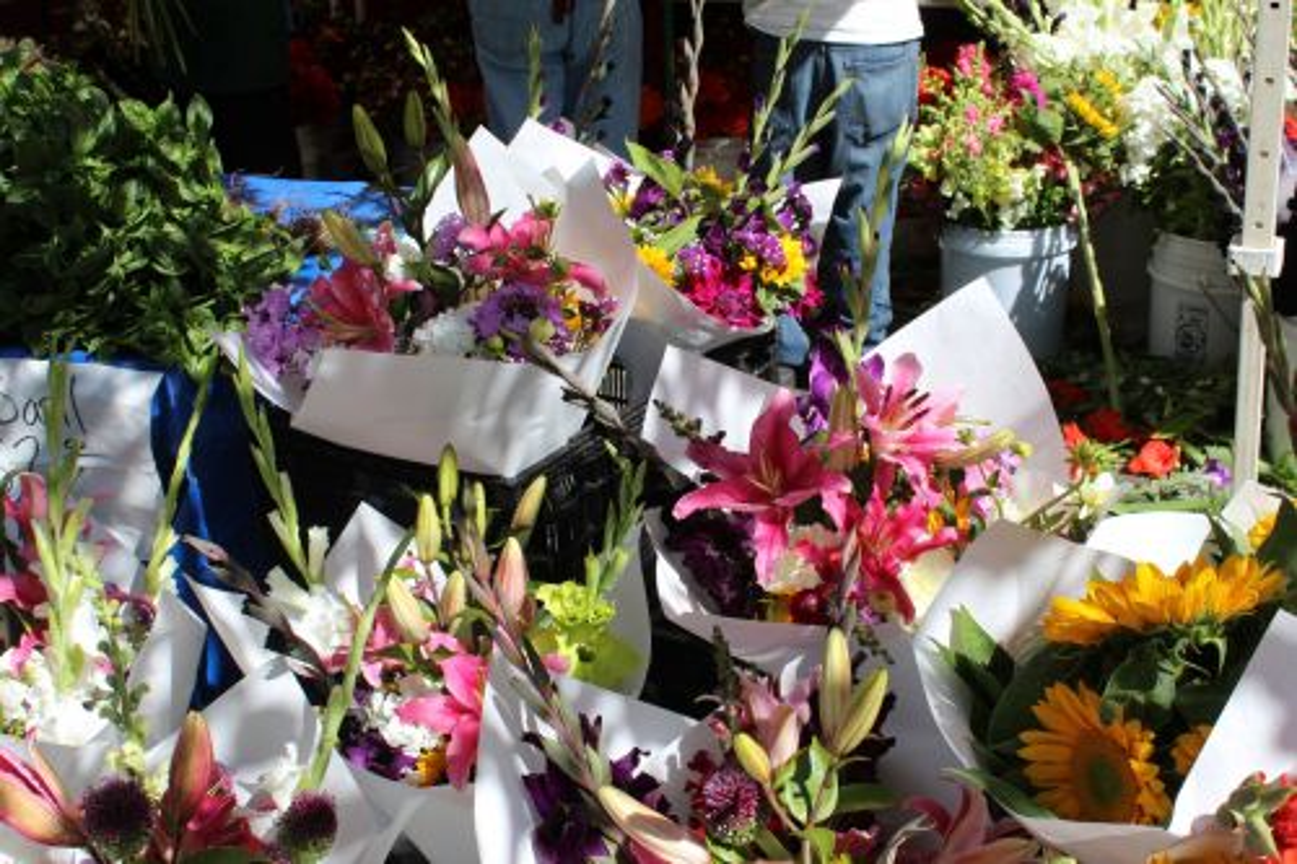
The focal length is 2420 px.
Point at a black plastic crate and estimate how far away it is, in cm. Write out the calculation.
Pixel: (405, 478)
Endpoints: (281, 468), (616, 494)
Size in pixels = √((616 - 281)² + (494 - 468)²) = 336 px
Real size ≈ 40.1 cm
Distance = focal length · real size / size in pixels = 2420 · 40.1 / 336 = 288.8 cm
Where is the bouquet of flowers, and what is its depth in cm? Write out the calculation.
Pixel: (418, 634)
Endpoints: (226, 639), (647, 629)
Size in pixels = √((647 - 226)² + (639 - 629)²) = 421 px
Real size ≈ 42.8 cm
Distance = focal length · real size / size in pixels = 2420 · 42.8 / 421 = 246.0 cm
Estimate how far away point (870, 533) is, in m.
2.47
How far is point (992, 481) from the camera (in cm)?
253.8
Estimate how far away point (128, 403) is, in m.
2.96
